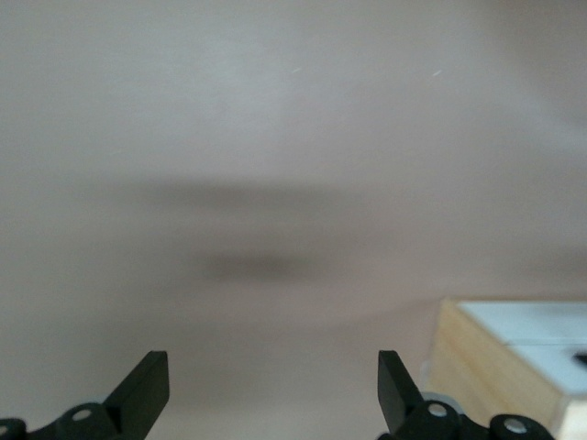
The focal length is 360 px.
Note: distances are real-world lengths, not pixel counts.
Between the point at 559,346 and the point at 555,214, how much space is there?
0.638 ft

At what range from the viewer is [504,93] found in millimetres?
437

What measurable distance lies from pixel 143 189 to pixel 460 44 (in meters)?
0.403

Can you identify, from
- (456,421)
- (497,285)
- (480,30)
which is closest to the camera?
(456,421)

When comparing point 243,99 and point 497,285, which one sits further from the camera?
point 497,285

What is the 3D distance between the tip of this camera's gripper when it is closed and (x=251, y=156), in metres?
0.283

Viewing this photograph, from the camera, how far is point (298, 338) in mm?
485

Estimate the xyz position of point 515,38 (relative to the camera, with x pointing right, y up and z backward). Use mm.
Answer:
(261, 221, -420)

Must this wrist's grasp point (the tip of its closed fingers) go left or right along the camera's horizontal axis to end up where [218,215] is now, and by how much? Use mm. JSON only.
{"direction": "left", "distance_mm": 82}

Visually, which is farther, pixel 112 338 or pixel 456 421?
pixel 112 338

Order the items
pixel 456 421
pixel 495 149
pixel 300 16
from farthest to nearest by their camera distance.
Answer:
pixel 495 149
pixel 300 16
pixel 456 421

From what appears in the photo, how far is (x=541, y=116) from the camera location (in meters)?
0.454

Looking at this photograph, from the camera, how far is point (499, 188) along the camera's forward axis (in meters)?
0.473

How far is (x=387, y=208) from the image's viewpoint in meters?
0.451

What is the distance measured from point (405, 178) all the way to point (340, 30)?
18.7 cm

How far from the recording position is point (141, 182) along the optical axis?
1.301ft

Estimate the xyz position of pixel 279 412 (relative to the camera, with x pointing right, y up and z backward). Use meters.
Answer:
(-0.025, -0.273, -0.513)

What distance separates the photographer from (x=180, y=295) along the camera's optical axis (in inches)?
17.36

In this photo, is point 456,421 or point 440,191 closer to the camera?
point 456,421

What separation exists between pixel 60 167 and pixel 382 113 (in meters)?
0.363

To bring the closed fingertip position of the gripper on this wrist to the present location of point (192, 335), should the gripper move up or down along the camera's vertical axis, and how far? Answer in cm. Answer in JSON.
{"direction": "down", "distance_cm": 8.2}

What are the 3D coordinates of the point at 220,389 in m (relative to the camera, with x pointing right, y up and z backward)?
(-0.104, -0.227, -0.486)

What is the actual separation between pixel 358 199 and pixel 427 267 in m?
0.143

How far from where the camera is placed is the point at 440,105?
0.428m

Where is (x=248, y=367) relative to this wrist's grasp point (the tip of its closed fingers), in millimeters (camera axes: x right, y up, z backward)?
(-56, -133, -320)

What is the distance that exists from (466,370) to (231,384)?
1.018ft

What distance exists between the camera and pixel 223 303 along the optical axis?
45.3 centimetres
